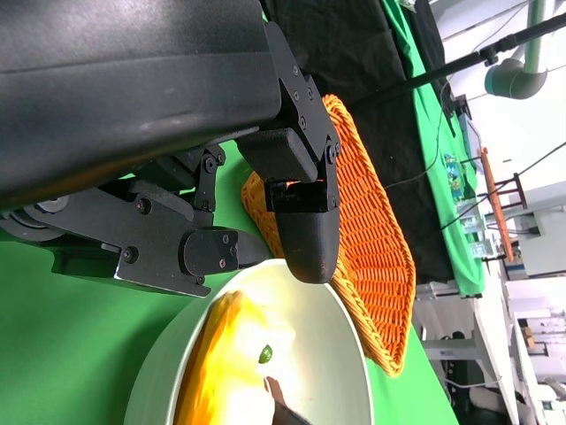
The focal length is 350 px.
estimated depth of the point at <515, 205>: 1130 mm
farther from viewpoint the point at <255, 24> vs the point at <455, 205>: The point at <455, 205>
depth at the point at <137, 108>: 56 mm
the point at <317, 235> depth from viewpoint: 130 mm
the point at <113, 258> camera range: 85 mm
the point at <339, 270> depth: 316 mm
